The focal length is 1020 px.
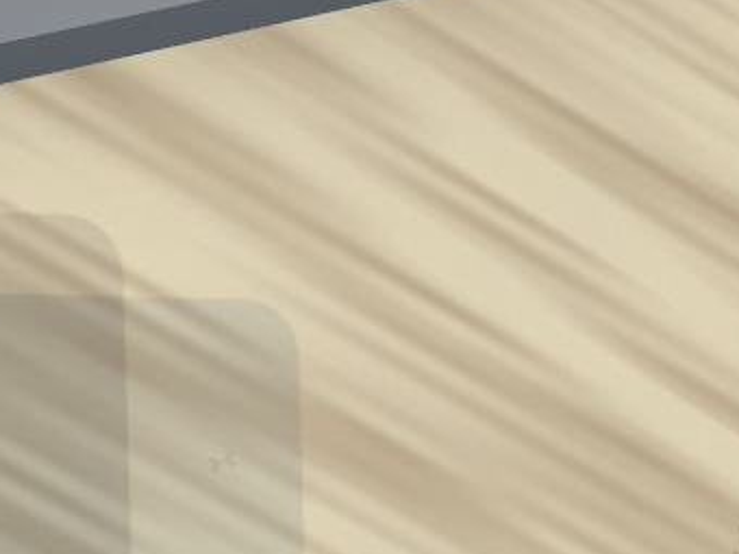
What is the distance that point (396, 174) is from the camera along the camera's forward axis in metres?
0.123

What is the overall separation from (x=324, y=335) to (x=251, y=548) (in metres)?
0.026

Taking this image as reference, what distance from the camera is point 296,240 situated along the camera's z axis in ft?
0.394

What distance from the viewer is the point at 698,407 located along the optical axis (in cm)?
12.6

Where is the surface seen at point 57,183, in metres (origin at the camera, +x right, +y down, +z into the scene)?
(-0.036, -0.011, 0.117)

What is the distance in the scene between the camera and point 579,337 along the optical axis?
124 mm

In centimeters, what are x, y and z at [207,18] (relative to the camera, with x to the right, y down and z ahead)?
(-1.8, -2.9, 11.5)

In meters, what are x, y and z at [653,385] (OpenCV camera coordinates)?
(0.035, 0.013, 0.125)

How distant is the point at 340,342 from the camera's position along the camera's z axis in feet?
0.392

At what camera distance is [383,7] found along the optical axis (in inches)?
4.95

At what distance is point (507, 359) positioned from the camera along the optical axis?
0.123 metres

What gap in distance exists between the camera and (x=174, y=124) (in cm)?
12.0

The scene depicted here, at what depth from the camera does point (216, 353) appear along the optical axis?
11.7 centimetres
